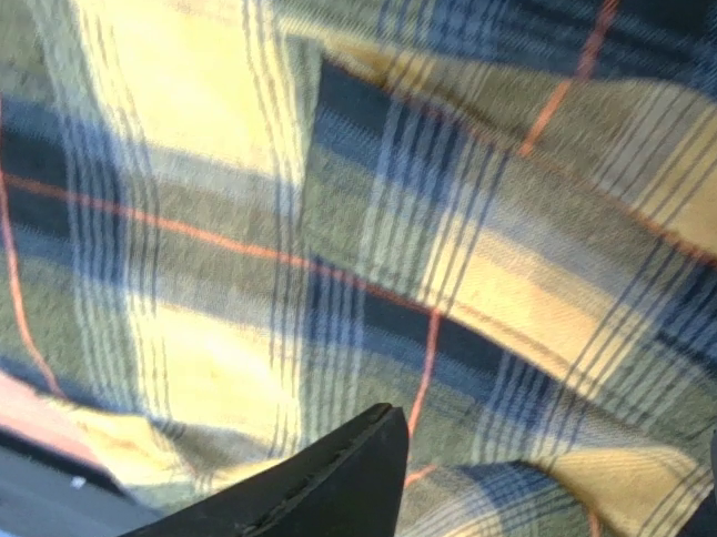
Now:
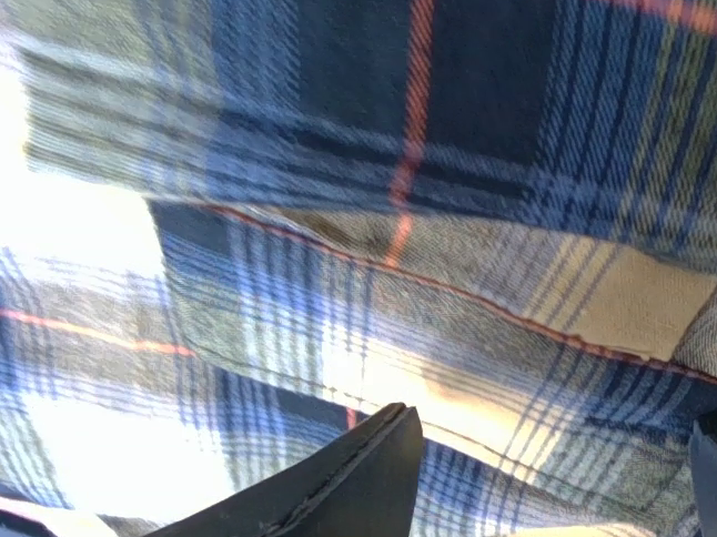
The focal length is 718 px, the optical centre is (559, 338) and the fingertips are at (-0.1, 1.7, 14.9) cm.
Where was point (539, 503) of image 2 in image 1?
[599, 421]
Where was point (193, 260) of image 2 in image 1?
[343, 139]
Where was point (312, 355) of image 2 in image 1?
[421, 248]
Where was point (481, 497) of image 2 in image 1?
[544, 414]
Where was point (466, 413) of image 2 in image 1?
[549, 318]
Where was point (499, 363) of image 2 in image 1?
[597, 258]
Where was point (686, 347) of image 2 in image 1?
out of view
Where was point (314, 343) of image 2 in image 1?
[428, 234]
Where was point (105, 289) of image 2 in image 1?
[227, 189]
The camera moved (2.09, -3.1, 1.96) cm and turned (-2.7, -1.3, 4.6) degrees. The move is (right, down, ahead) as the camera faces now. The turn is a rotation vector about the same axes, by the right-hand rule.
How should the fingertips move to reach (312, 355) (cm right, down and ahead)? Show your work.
In image 1: (421, 248)
Lens distortion: small
Corrected for the turn = (421, 248) rotated by (2.7, 1.3, -4.6) degrees = (429, 225)
Shift in y = 225 - 355 = -130 px
Pixels from centre = 225 - 338 = -113 px
Depth = (focal length × move down - pixels from centre × move ahead) / shift = (718 × (-3.1) - (-113) × 1.96) / (-130) = (-2225.8 - (-221.48)) / (-130) = -2004.32 / (-130) = 15.4 cm
Right of the camera = (x - centre x) × depth / focal length = (312 - 559) × 15.4 / 718 = -5.3 cm
Down from the camera = (y - centre y) × depth / focal length = (355 - 338) × 15.4 / 718 = 0.4 cm
From the fingertips = (right, down, depth) - fingertips = (-5.3, 0.4, 15.4) - (-0.1, 1.7, 14.9) = (-5.2, -1.3, 0.5) cm
If I closed now, would that point be between the fingertips? no
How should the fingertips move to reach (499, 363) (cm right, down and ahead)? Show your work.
In image 1: (597, 258)
Lens distortion: small
Corrected for the turn = (597, 258) rotated by (2.7, 1.3, -4.6) degrees = (606, 220)
Shift in y = 220 - 363 = -143 px
Pixels from centre = 220 - 338 = -118 px
Depth = (focal length × move down - pixels from centre × move ahead) / shift = (718 × (-3.1) - (-118) × 1.96) / (-143) = (-2225.8 - (-231.28)) / (-143) = -1994.52 / (-143) = 13.9 cm
Right of the camera = (x - centre x) × depth / focal length = (499 - 559) × 13.9 / 718 = -1.2 cm
Down from the camera = (y - centre y) × depth / focal length = (363 - 338) × 13.9 / 718 = 0.5 cm
From the fingertips = (right, down, depth) - fingertips = (-1.2, 0.5, 13.9) - (-0.1, 1.7, 14.9) = (-1.1, -1.2, -1.0) cm
If I closed now, would that point be between the fingertips? maybe
